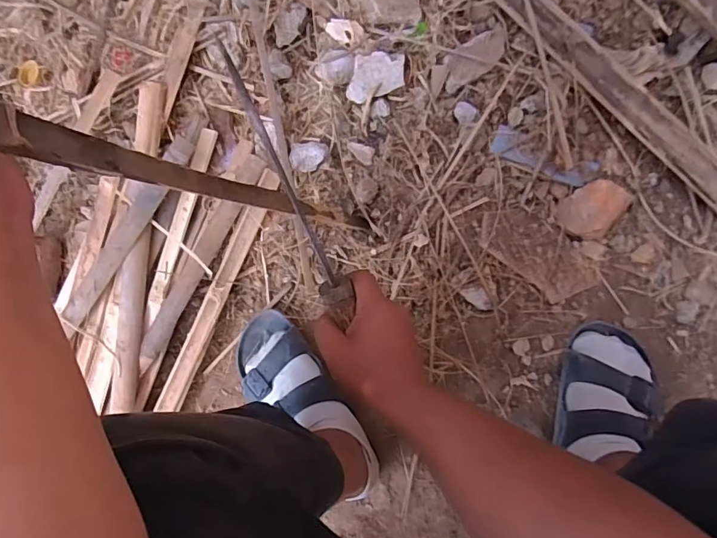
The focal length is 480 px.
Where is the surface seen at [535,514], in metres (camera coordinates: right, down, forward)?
(0.103, 0.144, 0.283)

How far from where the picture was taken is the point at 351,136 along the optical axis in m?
0.690

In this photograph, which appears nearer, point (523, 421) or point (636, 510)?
point (636, 510)

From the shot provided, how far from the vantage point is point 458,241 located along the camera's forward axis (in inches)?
25.84

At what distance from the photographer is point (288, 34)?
0.703 metres

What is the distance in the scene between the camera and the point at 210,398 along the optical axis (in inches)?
26.90

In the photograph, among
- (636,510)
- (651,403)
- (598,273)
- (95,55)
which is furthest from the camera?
(95,55)

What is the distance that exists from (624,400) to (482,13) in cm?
51.3

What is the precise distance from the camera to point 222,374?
0.686 metres

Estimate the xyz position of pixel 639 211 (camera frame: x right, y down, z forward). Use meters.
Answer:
(0.350, -0.070, 0.644)

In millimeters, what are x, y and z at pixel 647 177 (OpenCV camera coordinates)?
(372, -116, 668)

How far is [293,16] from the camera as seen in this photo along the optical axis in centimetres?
69.9

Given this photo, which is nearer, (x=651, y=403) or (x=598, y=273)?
(x=651, y=403)

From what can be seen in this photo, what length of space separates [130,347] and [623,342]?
2.112 feet

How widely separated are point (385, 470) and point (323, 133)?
18.58 inches

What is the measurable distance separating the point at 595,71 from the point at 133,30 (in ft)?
2.110

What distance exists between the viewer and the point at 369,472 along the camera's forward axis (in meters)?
0.581

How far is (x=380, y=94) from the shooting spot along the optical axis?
0.662m

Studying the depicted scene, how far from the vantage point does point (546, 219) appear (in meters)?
0.651

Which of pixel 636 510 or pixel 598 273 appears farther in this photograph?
pixel 598 273

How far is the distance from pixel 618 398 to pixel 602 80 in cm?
38.6

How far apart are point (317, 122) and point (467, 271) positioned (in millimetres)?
291

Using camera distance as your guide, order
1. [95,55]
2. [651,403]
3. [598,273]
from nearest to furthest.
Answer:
[651,403] → [598,273] → [95,55]
